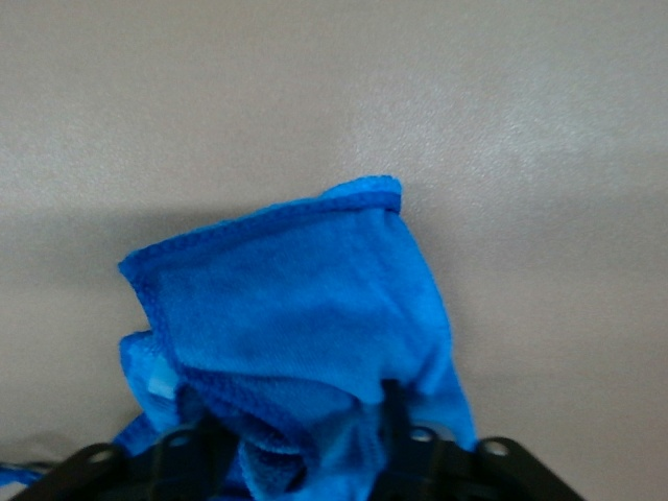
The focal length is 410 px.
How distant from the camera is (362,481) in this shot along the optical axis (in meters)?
0.132

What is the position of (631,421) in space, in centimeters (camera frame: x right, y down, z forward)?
(11.5, 6.6, 15.5)

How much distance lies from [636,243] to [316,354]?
4.80 inches

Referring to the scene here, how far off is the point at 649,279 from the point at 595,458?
74 millimetres

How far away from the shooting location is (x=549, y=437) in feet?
0.516

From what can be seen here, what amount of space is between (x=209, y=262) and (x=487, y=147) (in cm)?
10.4

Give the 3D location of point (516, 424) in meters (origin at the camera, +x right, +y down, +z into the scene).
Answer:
(0.070, 0.067, 0.157)

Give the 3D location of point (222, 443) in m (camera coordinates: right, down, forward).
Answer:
(-0.037, 0.061, 0.129)

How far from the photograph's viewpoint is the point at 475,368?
154 mm

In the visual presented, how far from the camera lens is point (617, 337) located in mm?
151

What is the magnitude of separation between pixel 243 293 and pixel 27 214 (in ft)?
0.306

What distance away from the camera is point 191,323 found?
128 mm

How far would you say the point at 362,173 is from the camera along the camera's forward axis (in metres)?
0.145

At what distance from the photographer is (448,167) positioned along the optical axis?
5.66 inches

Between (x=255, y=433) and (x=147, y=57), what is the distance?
0.133m

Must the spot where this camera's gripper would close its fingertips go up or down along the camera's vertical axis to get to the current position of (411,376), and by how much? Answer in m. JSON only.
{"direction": "up", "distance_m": 0.018}

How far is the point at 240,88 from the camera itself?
0.142m

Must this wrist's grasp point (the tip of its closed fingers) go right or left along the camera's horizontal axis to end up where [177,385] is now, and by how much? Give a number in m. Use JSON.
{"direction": "left", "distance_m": 0.041}

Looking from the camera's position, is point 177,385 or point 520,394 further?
point 520,394

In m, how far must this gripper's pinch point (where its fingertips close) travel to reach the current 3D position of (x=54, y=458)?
0.108

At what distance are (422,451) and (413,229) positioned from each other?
2.91 inches

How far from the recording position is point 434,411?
139mm

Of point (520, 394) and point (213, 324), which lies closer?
point (213, 324)

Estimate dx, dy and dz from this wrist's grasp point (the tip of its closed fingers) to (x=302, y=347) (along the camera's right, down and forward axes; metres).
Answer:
(0.000, -0.030, -0.035)
